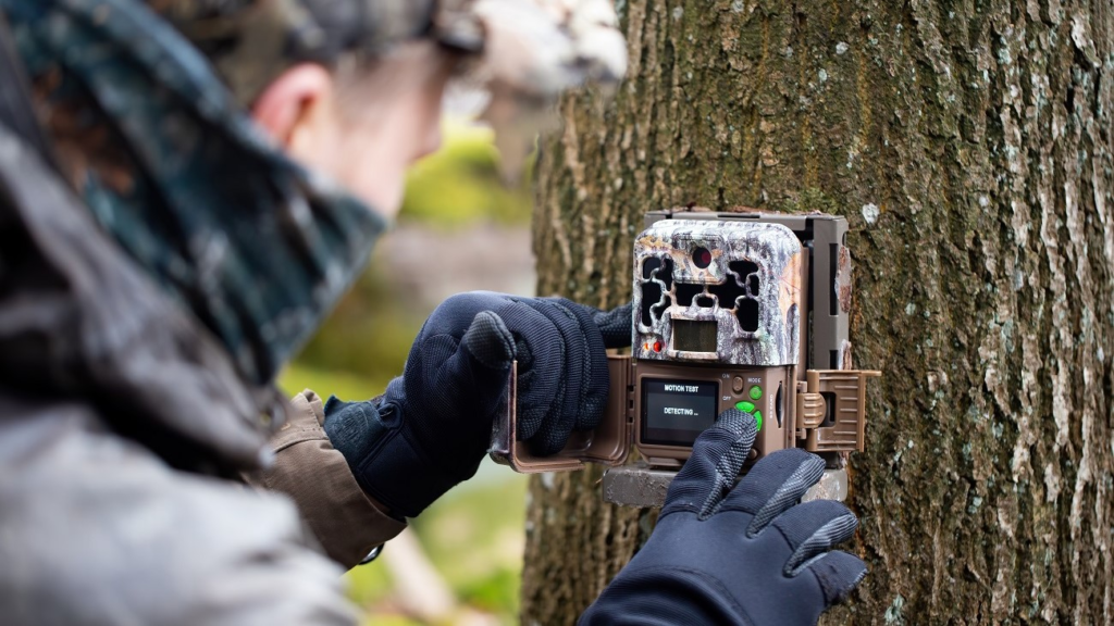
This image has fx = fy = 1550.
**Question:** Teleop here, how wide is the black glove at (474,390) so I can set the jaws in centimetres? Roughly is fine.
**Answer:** approximately 11 cm

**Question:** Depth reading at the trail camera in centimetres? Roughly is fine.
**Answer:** approximately 92 cm

